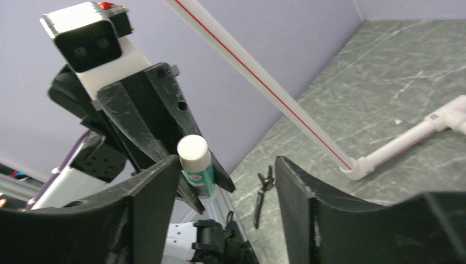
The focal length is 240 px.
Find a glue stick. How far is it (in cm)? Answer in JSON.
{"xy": [191, 148], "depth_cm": 14.3}
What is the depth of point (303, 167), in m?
0.609
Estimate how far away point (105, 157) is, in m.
0.300
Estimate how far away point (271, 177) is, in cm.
66.1
